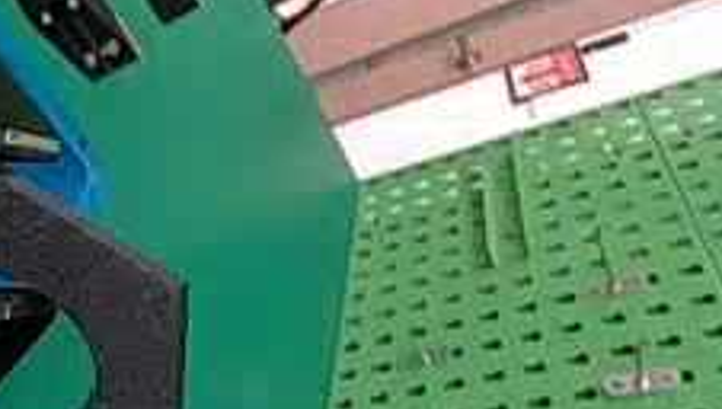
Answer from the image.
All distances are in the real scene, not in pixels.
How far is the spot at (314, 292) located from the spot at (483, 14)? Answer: 1232 mm.
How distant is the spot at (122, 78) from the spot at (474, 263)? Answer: 553 mm.
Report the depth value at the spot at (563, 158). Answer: 1107 mm.
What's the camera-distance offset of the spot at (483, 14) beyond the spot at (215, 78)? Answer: 1056 mm.
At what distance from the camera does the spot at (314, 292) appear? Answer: 964 mm.
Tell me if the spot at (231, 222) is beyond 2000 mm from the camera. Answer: No.
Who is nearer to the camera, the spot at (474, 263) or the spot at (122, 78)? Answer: The spot at (122, 78).
